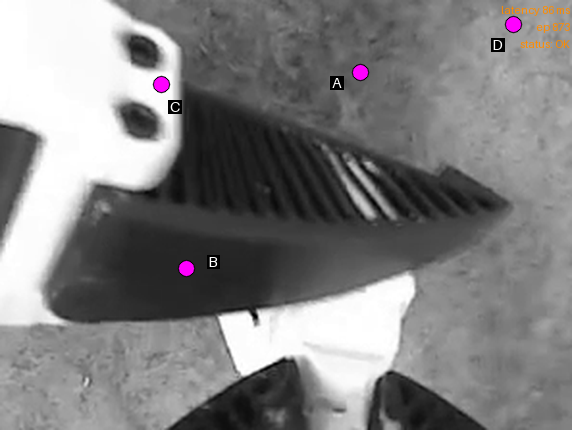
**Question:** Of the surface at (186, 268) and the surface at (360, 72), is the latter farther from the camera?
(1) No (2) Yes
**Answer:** 2

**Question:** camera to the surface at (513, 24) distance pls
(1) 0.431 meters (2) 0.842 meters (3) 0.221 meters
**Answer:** 3

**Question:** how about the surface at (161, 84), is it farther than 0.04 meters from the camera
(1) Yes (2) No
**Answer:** 1

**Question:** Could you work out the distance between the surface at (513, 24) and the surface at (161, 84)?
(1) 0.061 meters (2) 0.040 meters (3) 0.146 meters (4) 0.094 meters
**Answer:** 3

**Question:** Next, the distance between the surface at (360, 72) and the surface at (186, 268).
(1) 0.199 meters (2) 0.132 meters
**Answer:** 2

